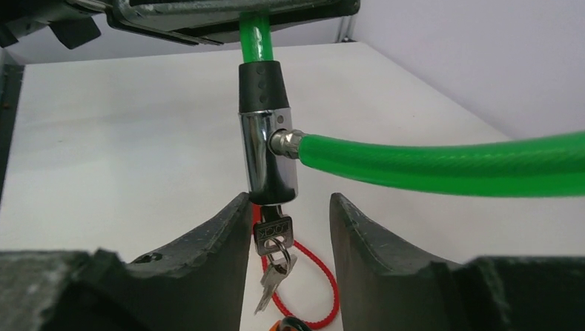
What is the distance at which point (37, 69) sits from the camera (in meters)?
0.507

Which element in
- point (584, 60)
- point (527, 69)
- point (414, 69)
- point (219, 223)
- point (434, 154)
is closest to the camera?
point (434, 154)

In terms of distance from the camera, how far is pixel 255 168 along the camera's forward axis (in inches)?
4.92

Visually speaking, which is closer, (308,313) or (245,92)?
(245,92)

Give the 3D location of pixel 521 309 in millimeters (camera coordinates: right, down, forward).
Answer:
(22, 14, 31)

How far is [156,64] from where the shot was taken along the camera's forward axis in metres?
0.569

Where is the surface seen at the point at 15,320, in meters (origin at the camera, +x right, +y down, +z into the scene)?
(-0.027, 0.015, 0.031)

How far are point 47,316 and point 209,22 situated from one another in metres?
0.117

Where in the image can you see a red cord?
(335, 295)

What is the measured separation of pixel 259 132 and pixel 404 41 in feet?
2.278

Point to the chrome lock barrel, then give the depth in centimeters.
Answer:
(268, 161), 12.3 centimeters

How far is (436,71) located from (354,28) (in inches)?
10.97

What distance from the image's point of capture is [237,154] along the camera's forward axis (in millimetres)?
416

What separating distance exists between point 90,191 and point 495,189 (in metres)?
0.375

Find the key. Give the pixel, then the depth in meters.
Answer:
[273, 227], 0.132 meters

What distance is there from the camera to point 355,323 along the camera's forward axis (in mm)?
81

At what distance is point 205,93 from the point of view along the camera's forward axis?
0.519 metres

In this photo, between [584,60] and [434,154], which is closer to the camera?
[434,154]

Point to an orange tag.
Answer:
(290, 329)

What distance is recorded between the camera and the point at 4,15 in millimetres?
189

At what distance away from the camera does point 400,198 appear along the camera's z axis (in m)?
0.396
